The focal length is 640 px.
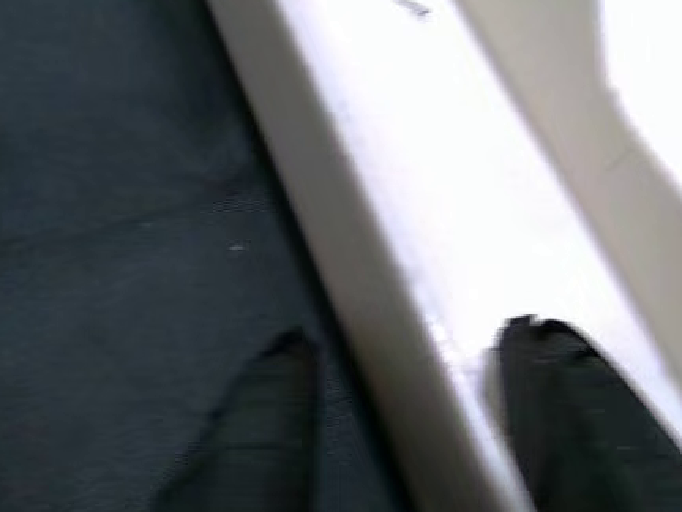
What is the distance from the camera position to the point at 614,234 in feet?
0.46

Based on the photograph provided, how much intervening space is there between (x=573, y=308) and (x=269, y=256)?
6.4 centimetres

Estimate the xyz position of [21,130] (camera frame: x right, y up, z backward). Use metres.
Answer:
(-0.065, 0.025, -0.132)

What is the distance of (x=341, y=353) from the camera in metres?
0.12

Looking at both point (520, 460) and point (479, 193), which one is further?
point (479, 193)

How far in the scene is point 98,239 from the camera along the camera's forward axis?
12.4 cm

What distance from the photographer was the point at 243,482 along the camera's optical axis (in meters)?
0.07

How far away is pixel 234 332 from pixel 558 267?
0.228ft

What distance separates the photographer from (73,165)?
0.13m

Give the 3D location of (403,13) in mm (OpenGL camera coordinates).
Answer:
(16, 61, -163)

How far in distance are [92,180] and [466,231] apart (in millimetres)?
78

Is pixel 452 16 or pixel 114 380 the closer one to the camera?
pixel 114 380

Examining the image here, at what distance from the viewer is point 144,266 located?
123 millimetres

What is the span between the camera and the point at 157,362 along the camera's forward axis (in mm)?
116

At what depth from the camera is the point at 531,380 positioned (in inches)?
3.47

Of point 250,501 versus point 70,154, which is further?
point 70,154

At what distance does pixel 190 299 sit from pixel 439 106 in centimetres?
7.4

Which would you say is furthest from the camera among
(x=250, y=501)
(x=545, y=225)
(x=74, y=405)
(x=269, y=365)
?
(x=545, y=225)

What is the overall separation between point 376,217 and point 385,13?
3.46 inches

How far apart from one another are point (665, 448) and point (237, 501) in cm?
4.7

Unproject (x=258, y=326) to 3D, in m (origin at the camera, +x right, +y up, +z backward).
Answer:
(-0.016, -0.014, -0.122)

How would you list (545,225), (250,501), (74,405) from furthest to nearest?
(545,225) → (74,405) → (250,501)

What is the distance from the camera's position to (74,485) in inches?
4.17
